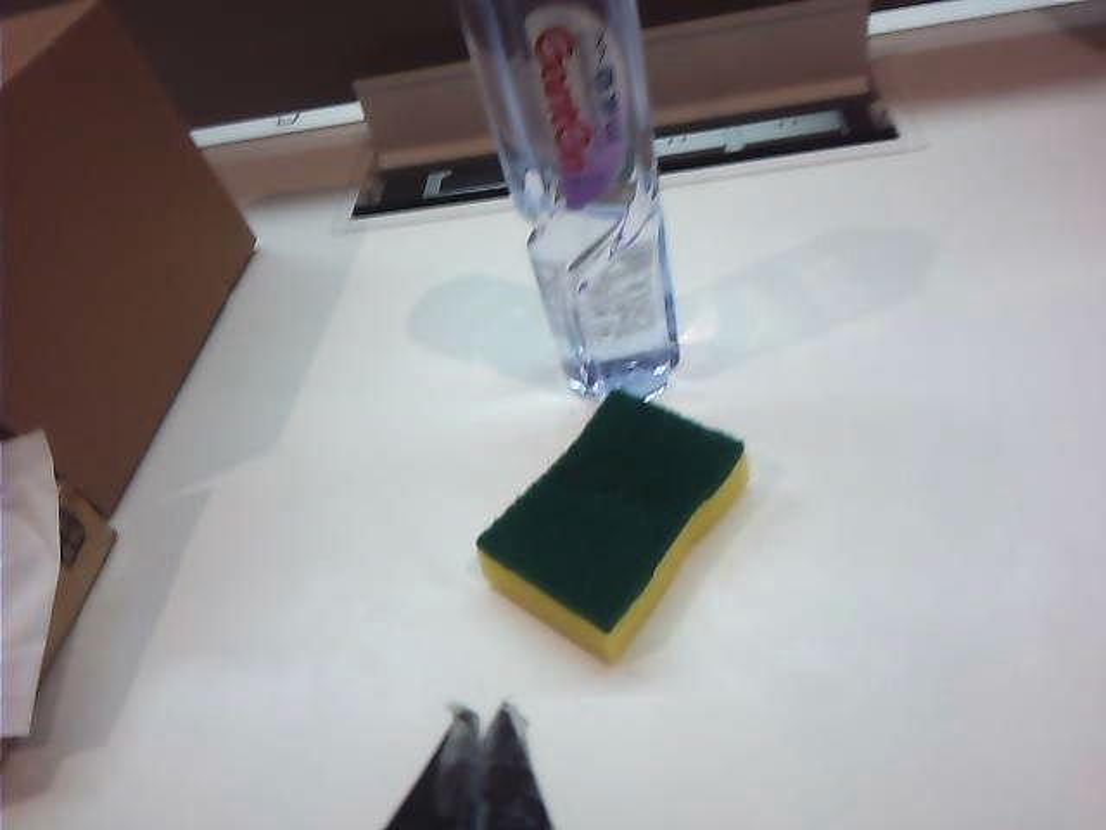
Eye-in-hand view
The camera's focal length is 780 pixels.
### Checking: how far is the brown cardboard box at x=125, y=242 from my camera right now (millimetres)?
432 mm

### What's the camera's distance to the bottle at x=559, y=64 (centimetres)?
26.5 cm

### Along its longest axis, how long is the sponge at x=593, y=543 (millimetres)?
105 mm

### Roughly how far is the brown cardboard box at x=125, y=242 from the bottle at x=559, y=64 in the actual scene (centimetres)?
29.2 cm

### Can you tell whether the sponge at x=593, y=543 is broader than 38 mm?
yes

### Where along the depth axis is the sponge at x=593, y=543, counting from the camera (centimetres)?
31.5 cm

